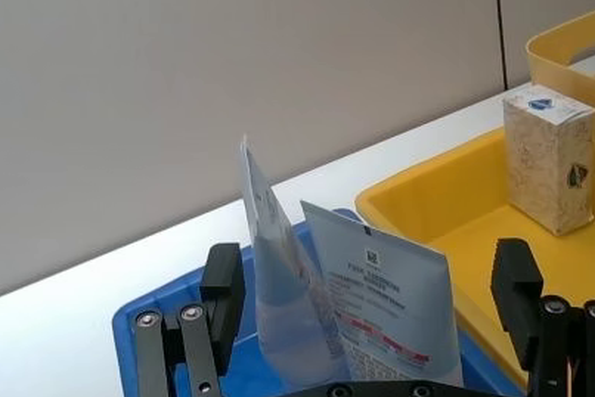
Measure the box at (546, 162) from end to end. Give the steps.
True size ≈ 10.8 cm
Edge pixels: (544, 226), (550, 89)
Size in the image = √((550 − 544)² + (226 − 89)²) = 137 px
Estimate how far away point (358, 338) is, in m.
0.255
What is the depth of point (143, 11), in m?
0.474
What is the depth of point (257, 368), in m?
0.392
